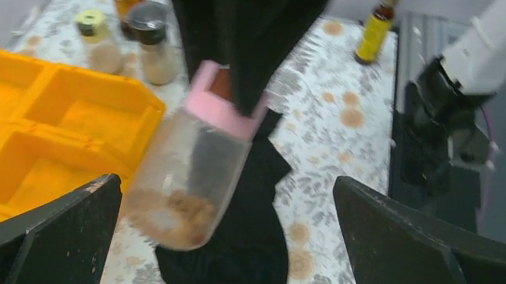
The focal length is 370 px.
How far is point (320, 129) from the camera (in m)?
0.596
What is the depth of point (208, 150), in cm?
20.3
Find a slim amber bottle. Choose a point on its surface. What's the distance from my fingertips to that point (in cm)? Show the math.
Where the fingertips would meet: pixel (226, 183), depth ≈ 14.9 cm
Slim amber bottle: pixel (375, 28), depth ≈ 60.5 cm
Forward = object depth − fingertip depth = 60.5 − 14.9 = 45.6 cm
Right of the fingertips ≈ 24.2 cm
Down from the fingertips ≈ -20.3 cm
Total distance = √(forward² + right² + down²) = √(45.6² + 24.2² + (-20.3)²) = 55.5 cm
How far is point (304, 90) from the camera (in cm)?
63.9
